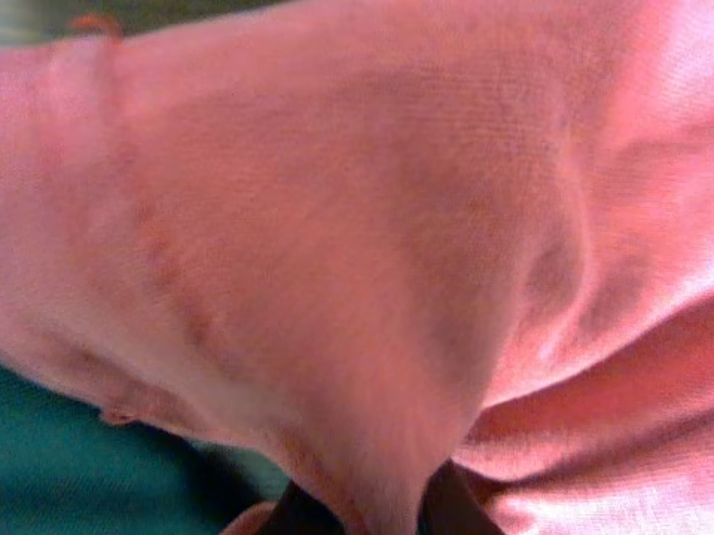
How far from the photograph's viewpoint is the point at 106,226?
77mm

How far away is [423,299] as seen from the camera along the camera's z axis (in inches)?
3.34

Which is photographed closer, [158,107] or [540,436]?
[158,107]

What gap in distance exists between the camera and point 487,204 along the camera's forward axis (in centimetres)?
8.6

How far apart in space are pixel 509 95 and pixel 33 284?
0.279 ft

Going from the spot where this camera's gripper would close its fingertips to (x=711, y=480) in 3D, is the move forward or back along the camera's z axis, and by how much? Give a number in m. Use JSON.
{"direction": "forward", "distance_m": 0.020}

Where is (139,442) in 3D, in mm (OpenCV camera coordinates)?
(-44, 35, 98)

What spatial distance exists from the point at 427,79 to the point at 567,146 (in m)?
0.030

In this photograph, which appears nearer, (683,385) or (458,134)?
(458,134)

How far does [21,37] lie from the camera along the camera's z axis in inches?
3.29

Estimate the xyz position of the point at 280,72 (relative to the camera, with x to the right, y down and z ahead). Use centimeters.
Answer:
(-1.2, -3.1, 7.8)

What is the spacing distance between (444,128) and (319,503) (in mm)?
61

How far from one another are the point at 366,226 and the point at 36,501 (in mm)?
87

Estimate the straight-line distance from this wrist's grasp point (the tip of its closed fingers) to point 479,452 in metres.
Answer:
0.033

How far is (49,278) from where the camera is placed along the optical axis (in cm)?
7.9

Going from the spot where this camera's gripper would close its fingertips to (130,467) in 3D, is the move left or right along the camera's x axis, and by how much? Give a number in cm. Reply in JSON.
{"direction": "left", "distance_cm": 4.9}

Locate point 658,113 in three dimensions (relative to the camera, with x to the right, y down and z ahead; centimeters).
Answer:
(5.9, -3.0, 9.2)

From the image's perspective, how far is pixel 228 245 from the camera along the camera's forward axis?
7.8 cm

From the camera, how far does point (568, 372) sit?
0.352ft

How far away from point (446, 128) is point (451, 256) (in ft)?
0.073

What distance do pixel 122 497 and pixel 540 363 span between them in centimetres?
9.2

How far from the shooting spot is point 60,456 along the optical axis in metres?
0.095

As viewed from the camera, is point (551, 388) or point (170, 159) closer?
point (170, 159)

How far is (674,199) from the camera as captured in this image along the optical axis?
9.6 cm

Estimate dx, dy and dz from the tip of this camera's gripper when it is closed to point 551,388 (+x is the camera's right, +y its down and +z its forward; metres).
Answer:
(0.042, -0.006, 0.015)
